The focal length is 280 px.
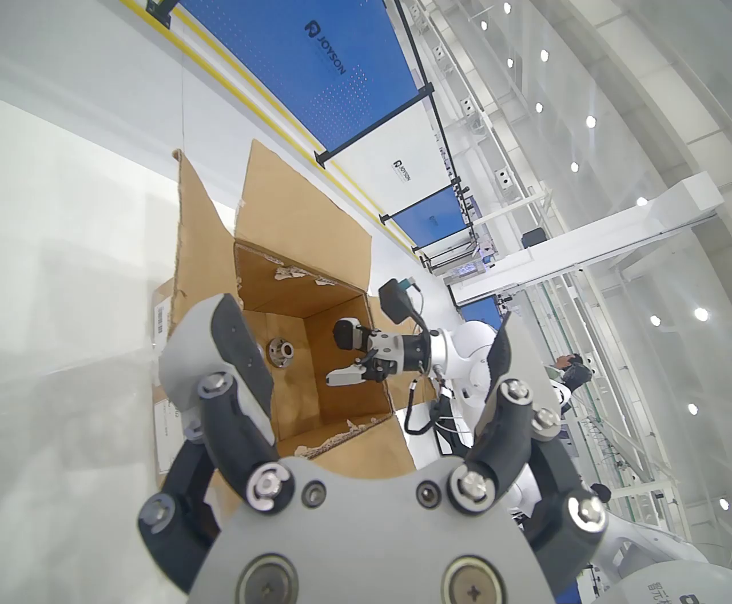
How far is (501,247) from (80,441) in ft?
23.832

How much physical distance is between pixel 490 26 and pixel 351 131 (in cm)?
764.5

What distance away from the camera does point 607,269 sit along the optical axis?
6.419m

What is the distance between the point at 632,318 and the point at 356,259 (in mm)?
8351

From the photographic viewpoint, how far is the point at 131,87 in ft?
3.464

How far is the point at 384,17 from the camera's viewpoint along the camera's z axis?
5.183 ft

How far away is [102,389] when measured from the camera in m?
0.271

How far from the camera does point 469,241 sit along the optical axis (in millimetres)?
5055

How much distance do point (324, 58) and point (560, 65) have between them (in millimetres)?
7146

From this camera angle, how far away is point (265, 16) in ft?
4.784

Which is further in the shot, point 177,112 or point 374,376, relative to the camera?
point 177,112

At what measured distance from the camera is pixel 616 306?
20.665 feet

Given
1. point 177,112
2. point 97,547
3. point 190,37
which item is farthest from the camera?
point 190,37

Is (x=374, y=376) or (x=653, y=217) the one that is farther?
(x=653, y=217)

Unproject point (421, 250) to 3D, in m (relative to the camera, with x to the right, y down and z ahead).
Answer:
(0.882, -0.930, 4.913)

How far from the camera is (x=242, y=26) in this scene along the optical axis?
148.0 cm

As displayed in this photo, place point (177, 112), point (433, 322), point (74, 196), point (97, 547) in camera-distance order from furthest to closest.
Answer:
point (433, 322) > point (177, 112) > point (74, 196) > point (97, 547)

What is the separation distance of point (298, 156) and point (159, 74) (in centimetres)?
109.3

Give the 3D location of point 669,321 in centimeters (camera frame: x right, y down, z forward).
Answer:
(647.0, 42.1, 549.1)

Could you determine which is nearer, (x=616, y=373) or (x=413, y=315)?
(x=413, y=315)

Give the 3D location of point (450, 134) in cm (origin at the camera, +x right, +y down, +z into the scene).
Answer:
(184.9, -398.2, 638.9)

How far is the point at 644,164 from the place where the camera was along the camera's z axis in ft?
16.145

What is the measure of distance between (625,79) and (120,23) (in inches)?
301.49
